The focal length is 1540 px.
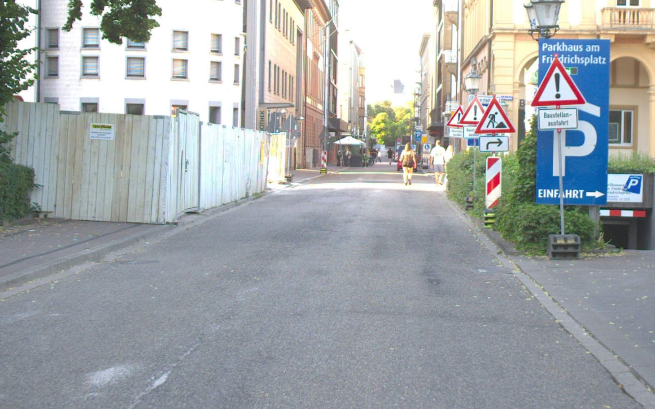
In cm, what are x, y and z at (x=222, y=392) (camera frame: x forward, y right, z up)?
(982, -67, -119)

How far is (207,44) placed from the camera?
66.6 m

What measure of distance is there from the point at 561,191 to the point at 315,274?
20.6 feet

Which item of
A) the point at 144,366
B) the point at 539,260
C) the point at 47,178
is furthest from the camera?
the point at 47,178

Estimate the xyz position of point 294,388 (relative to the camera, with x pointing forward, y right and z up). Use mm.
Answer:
(10125, -219, -1202)

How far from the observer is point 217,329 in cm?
1323

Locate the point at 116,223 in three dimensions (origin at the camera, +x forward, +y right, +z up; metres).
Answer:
(28.03, -3.84, -0.34)

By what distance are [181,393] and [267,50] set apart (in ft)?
211

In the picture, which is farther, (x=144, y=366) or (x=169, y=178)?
(x=169, y=178)

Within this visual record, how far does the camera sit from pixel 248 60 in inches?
2710

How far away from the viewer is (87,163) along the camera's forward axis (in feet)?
94.1

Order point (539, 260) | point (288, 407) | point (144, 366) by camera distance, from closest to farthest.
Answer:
point (288, 407) < point (144, 366) < point (539, 260)

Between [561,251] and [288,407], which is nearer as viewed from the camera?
[288,407]

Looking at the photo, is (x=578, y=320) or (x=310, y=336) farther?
(x=578, y=320)

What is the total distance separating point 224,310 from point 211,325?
1.21 meters

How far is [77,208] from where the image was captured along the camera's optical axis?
2873cm

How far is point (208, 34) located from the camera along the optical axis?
66599mm

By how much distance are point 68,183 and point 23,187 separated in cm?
240

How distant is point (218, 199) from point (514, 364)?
24.2 metres

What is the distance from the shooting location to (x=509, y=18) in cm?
7603

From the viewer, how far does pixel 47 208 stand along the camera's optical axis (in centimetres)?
2850

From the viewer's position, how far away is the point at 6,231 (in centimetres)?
2434

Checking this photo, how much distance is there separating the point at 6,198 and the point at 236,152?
14.0 metres
